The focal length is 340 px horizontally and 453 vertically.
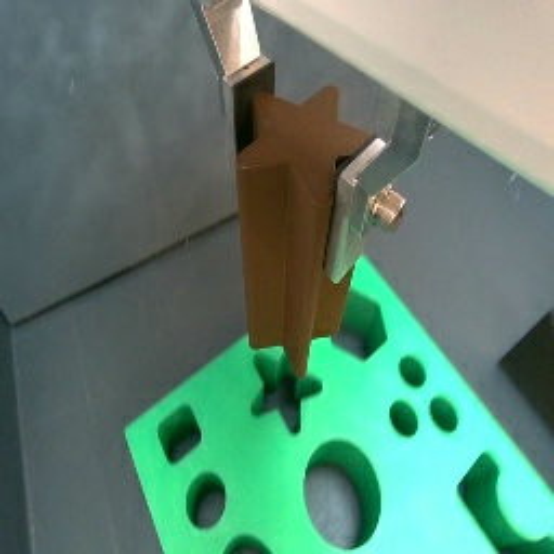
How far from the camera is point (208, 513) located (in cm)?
26.2

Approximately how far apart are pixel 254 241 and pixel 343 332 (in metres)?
0.218

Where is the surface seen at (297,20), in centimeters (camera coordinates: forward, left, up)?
(8.7, -0.7, 5.0)

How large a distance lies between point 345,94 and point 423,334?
27.8 centimetres

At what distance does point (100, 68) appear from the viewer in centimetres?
32.2

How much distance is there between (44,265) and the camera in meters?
0.330

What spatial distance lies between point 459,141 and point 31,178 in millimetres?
539

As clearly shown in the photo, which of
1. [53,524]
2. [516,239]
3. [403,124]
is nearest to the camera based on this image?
[403,124]

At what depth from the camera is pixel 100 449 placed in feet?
0.924

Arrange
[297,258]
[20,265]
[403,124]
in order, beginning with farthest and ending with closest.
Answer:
[20,265] > [297,258] > [403,124]

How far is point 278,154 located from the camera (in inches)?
4.91

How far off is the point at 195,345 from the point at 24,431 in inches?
5.98

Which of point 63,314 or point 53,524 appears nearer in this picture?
point 53,524

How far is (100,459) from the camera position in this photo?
278mm

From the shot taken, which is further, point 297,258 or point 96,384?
point 96,384

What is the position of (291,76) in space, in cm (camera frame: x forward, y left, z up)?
(39.8, -2.4, 17.9)

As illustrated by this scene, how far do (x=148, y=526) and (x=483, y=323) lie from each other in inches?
13.74

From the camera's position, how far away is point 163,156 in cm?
35.9

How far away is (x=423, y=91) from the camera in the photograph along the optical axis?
0.069 meters

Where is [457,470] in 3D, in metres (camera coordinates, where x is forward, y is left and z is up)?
(0.237, -0.132, -0.101)

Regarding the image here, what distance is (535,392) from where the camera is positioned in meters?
0.305

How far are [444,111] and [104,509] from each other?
300 mm
